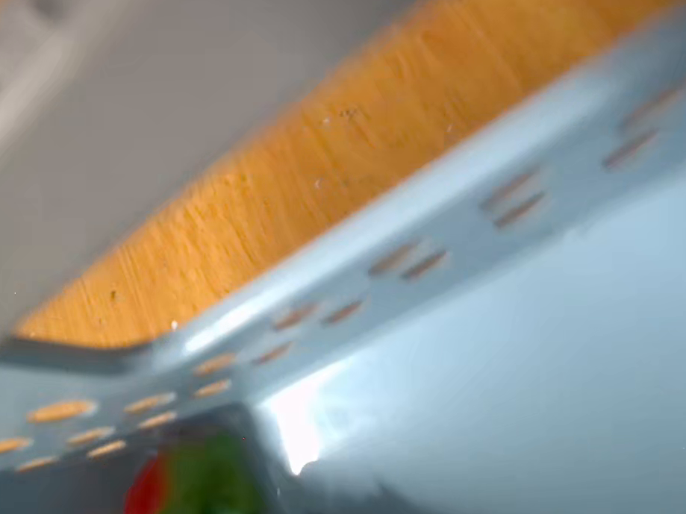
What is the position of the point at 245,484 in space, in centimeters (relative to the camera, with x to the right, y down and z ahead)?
(-2.3, 4.9, 11.3)

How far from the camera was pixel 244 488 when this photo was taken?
112 millimetres

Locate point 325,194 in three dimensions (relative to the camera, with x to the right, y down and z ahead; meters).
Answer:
(-0.006, -0.016, 0.140)

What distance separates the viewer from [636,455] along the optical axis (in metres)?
0.103

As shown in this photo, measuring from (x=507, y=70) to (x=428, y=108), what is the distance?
0.065 feet

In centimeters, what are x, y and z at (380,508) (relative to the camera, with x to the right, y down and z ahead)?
(0.7, 5.2, 11.4)

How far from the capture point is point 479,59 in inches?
5.38

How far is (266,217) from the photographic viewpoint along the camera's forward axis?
0.144 meters

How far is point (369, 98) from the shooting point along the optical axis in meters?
0.143

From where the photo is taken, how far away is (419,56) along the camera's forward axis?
0.465 feet

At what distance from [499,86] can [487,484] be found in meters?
0.087

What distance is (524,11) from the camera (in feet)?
0.447

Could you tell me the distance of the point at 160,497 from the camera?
0.329 feet

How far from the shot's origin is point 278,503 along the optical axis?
0.119m
